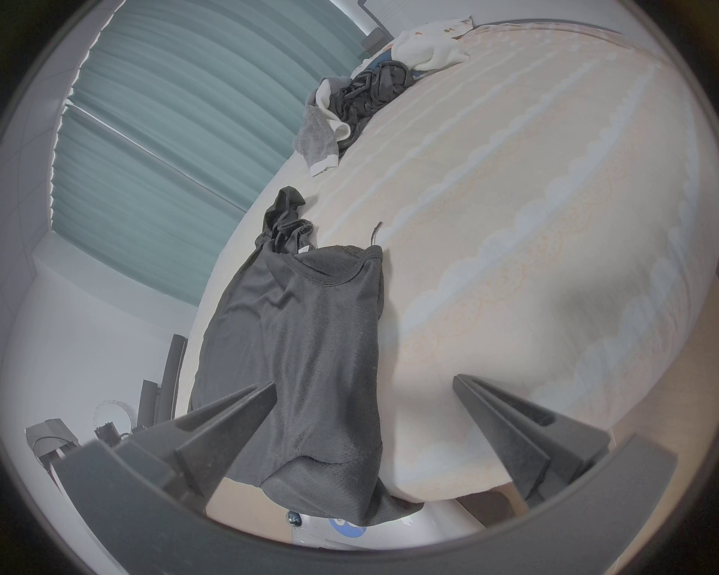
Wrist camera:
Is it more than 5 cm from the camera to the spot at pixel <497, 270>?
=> yep
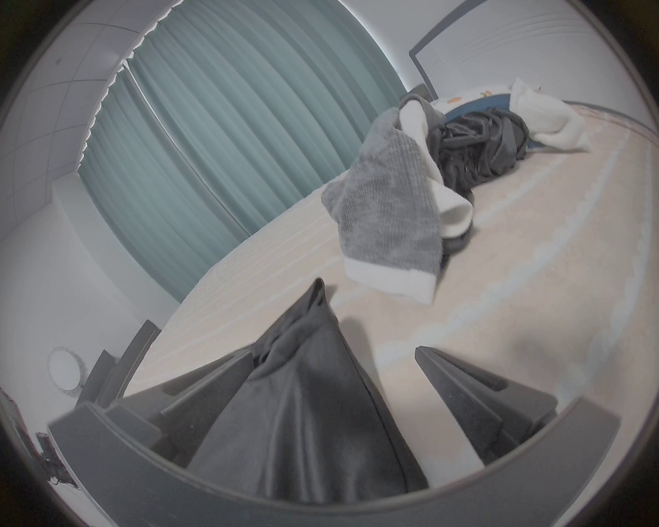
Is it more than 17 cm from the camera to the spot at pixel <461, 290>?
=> nope
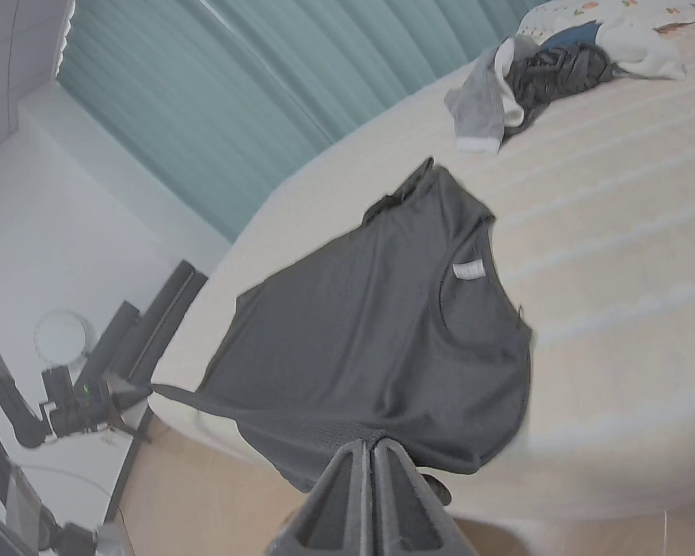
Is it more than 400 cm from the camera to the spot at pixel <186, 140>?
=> nope
